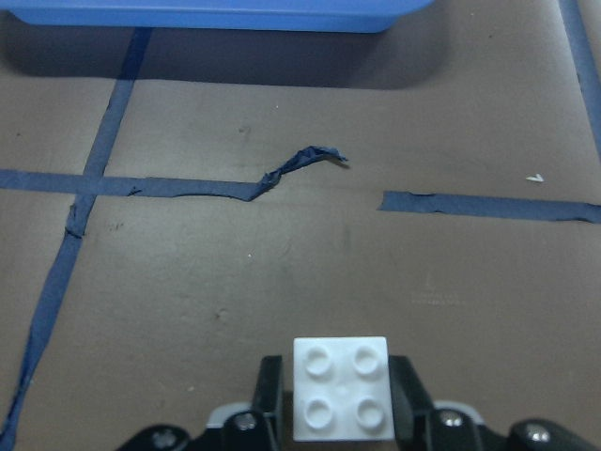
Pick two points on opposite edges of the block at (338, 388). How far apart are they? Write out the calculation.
Actual span ≈ 3.1 cm
Edges: (294, 389), (389, 388)
Apparent span = √((389 − 294)² + (389 − 388)²) = 95 px
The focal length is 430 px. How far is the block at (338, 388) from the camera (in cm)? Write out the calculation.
Depth = focal length × actual span ÷ apparent span = 430 × 3.1 ÷ 95 = 14.0 cm
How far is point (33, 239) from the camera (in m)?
0.192
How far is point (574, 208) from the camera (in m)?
0.190
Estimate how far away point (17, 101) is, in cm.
22.7
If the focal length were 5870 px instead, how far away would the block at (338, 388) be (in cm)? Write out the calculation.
Depth = focal length × actual span ÷ apparent span = 5870 × 3.1 ÷ 95 = 191.5 cm
